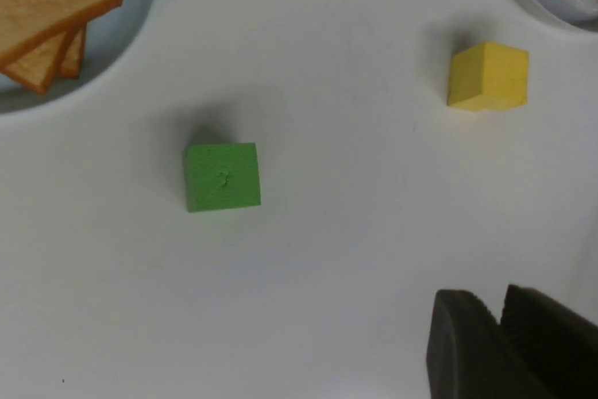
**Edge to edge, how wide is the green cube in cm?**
3.8cm, roughly.

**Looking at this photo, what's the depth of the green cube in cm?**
26.3cm, roughly.

